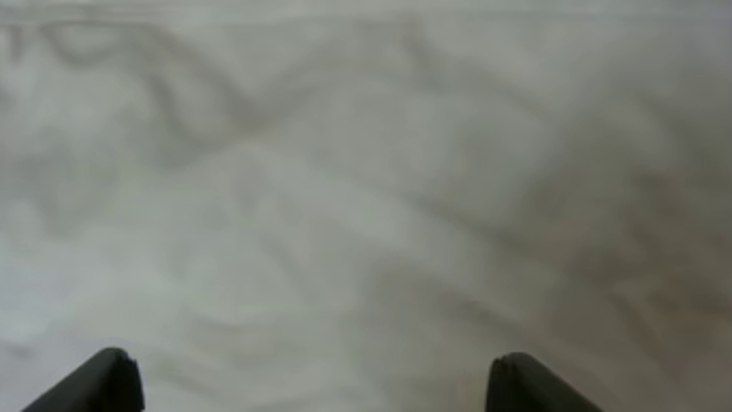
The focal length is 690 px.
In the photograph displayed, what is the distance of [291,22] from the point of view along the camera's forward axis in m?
0.236

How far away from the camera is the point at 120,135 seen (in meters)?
0.260

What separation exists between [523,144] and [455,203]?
0.029 metres

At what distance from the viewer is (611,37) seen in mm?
207

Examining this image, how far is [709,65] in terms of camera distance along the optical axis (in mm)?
201

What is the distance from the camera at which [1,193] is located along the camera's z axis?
0.908 ft

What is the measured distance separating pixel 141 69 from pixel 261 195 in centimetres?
6.7

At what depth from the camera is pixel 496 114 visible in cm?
22.1

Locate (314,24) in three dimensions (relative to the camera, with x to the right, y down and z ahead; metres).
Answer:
(-0.018, -0.063, 0.234)

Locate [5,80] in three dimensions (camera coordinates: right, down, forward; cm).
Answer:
(-14.8, -5.1, 26.9)

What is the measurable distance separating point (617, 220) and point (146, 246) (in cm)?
16.8

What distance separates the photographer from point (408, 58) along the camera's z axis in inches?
8.90

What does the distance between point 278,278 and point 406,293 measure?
0.048 m

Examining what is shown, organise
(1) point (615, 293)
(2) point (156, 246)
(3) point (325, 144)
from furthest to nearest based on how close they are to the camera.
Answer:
(2) point (156, 246) > (3) point (325, 144) > (1) point (615, 293)

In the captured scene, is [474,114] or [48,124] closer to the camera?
[474,114]

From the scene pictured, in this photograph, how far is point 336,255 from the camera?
0.246m

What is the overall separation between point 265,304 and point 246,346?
0.74 inches

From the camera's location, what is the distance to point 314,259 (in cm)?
24.9

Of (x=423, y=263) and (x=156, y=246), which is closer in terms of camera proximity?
(x=423, y=263)

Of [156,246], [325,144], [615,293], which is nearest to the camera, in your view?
[615,293]

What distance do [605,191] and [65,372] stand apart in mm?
222

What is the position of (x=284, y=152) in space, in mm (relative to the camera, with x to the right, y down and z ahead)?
(-29, -19, 245)

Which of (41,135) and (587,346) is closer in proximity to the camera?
(587,346)
